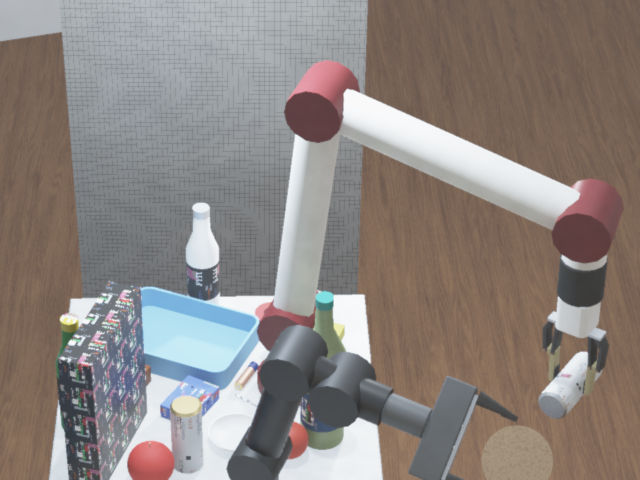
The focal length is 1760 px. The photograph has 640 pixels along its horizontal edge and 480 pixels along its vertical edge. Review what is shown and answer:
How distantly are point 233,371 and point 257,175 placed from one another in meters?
0.539

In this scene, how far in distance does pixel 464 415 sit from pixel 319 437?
47.3cm

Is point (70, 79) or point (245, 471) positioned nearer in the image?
point (245, 471)

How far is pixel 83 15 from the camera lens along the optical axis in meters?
3.310

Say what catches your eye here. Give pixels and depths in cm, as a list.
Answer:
- bottle (202, 258): 321.2 cm
- can (187, 434): 289.5 cm

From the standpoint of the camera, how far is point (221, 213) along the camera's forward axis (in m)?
3.589

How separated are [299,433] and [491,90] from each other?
9.692ft

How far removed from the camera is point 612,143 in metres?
5.482

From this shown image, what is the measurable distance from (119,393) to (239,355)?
12.36 inches

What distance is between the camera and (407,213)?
5.156 m

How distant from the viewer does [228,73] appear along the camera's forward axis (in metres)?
3.397

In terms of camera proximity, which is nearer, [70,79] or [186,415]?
[186,415]

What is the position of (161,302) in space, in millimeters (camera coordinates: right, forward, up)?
(-298, 3302, -118)

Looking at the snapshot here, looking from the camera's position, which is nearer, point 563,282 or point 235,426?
point 563,282

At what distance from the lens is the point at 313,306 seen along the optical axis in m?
3.016

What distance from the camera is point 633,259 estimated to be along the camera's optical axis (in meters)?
4.988

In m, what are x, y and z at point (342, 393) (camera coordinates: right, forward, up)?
(0.033, 2.569, -0.225)

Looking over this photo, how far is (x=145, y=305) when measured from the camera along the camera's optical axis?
10.867 ft
